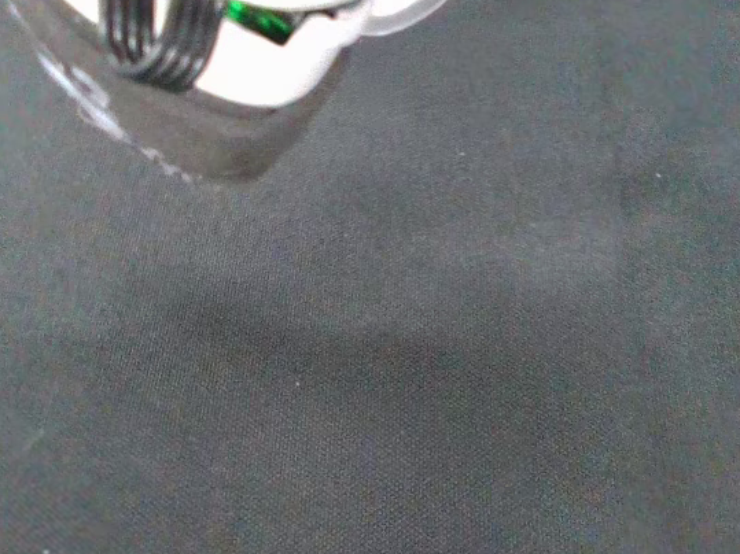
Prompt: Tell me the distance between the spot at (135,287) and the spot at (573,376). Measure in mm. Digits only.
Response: 93

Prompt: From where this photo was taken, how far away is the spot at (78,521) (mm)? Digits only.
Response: 153

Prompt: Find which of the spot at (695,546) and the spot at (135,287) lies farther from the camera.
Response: spot at (135,287)

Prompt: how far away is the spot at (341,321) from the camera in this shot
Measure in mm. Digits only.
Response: 176

